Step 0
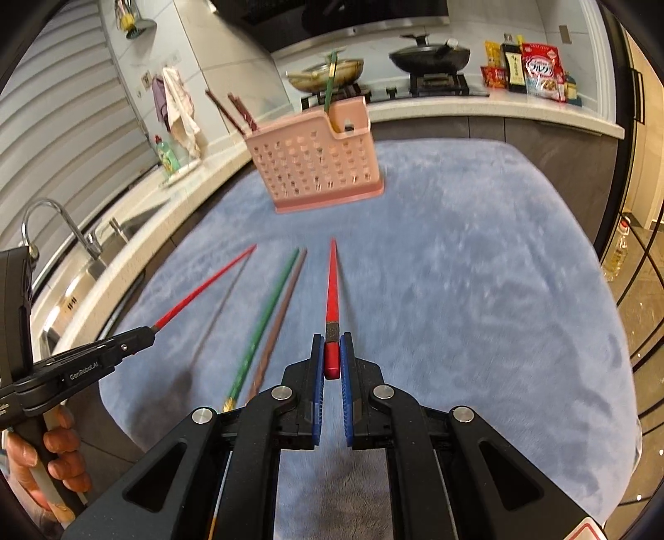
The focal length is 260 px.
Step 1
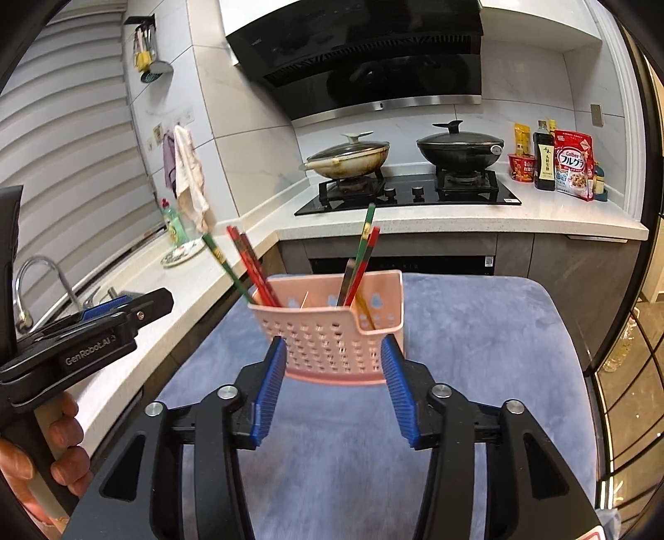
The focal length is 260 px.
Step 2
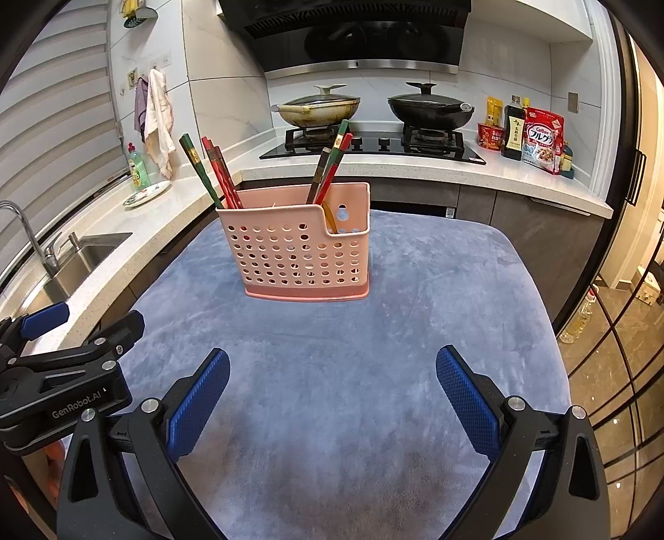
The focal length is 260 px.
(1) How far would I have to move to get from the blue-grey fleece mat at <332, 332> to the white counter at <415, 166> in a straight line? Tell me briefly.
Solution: About 0.524 m apart.
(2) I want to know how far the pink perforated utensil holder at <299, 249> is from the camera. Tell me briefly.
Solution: Maybe 0.301 m.
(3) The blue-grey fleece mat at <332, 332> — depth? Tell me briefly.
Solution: Roughly 0.312 m from the viewpoint.
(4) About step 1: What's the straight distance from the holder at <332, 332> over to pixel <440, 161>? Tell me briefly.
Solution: roughly 0.718 m
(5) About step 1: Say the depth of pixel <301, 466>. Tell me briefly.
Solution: About 0.248 m from the camera.
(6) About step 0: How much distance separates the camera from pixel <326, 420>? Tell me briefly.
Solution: The camera is 0.175 m from pixel <326, 420>.
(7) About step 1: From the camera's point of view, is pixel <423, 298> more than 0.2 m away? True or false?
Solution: True
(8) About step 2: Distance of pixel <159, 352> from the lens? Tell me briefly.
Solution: Somewhere near 0.293 m.
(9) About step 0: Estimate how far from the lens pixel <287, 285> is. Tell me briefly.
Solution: Roughly 0.287 m from the viewpoint.
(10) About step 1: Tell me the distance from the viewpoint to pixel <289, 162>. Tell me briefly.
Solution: It's roughly 1.124 m from the lens.
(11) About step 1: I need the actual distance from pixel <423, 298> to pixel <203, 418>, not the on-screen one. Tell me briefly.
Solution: Estimated: 0.448 m.
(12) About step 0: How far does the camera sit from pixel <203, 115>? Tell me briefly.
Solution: Looks like 0.738 m.
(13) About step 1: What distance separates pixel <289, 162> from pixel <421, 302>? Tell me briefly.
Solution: It's about 0.971 m.
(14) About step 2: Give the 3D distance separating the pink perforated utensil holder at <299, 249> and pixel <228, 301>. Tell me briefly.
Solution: I'd say 0.150 m.
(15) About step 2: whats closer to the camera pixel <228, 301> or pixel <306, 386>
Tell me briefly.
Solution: Pixel <306, 386>, I think.
